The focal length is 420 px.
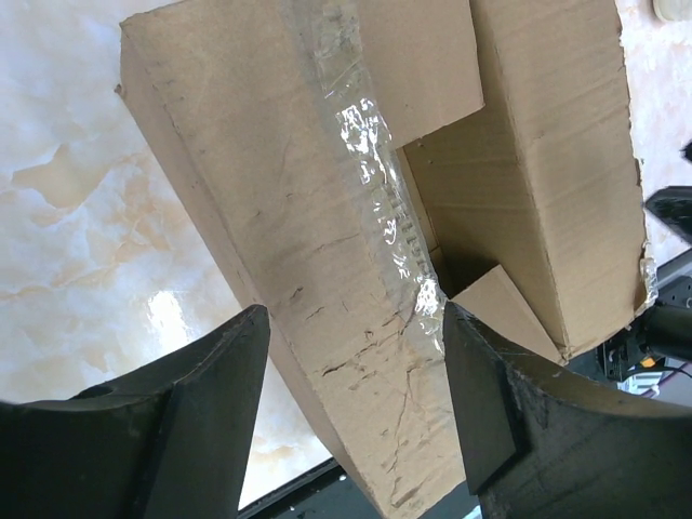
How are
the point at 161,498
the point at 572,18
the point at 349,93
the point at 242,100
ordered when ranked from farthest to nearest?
the point at 572,18 → the point at 349,93 → the point at 242,100 → the point at 161,498

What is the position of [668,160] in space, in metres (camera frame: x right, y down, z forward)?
(0.384, -0.121, 0.506)

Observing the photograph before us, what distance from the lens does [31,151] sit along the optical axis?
0.213m

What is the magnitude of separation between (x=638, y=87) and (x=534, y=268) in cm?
33.2

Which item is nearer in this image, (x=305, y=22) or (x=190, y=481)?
(x=190, y=481)

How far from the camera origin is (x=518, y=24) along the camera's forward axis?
8.73 inches

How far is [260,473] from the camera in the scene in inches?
11.88

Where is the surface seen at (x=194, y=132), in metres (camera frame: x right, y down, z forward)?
(-0.057, -0.046, 0.153)

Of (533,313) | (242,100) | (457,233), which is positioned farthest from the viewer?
(457,233)

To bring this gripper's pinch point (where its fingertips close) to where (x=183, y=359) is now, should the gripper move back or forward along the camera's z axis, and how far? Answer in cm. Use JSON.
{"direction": "back", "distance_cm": 5.5}

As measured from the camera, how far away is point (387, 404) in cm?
21.6

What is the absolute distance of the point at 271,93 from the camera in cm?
16.5

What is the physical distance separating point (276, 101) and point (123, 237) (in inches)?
5.22

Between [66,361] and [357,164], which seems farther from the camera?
[66,361]

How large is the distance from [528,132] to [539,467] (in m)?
0.212

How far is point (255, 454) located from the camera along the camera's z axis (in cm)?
29.8

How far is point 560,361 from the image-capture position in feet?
0.945

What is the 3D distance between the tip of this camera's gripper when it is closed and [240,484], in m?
0.063

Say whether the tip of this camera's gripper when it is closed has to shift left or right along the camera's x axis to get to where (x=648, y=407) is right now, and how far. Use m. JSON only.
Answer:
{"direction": "right", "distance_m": 0.041}

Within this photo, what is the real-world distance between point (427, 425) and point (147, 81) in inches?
8.20

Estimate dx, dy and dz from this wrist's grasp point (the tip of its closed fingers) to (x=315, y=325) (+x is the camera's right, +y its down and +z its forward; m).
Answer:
(-0.017, 0.010, 0.040)

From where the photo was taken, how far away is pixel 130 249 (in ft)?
0.790

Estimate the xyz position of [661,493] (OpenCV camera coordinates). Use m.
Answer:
(0.034, 0.026, 0.046)

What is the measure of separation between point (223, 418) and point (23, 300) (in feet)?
0.611

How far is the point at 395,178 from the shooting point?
0.201m

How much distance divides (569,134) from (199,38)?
207 millimetres

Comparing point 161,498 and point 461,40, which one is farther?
point 461,40
